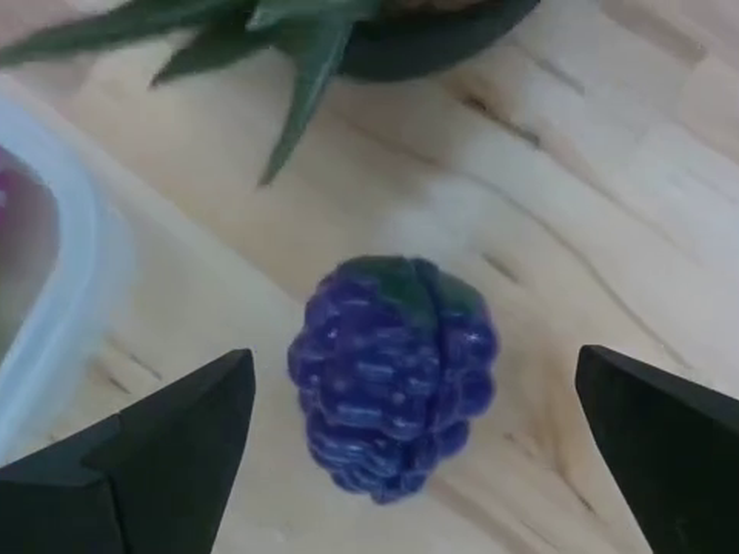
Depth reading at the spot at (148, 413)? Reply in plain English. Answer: I'd estimate 7.4 cm.
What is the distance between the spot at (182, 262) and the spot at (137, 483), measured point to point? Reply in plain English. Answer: Straight line: 10.0 cm.
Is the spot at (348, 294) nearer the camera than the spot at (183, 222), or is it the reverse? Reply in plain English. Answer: The spot at (348, 294), by the look of it.
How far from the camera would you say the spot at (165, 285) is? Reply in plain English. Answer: Roughly 15.4 cm.
